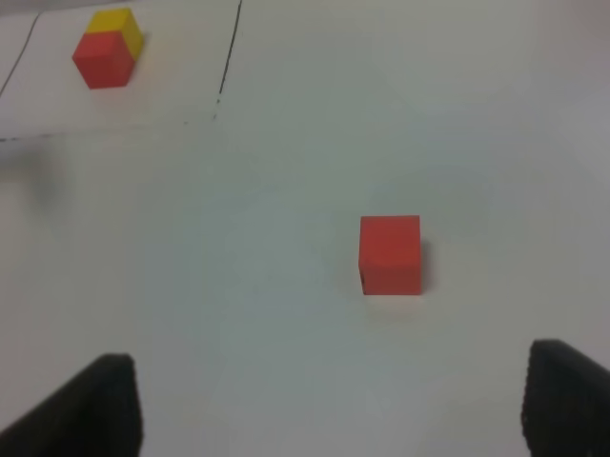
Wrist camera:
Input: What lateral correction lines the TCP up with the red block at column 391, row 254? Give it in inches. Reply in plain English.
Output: The side offset from the fingertips to the red block at column 391, row 254 works out to 2.3 in right.
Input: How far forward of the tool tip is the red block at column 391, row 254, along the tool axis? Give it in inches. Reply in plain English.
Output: For the fingertips to be even with the red block at column 391, row 254, the arm must advance 9.4 in.
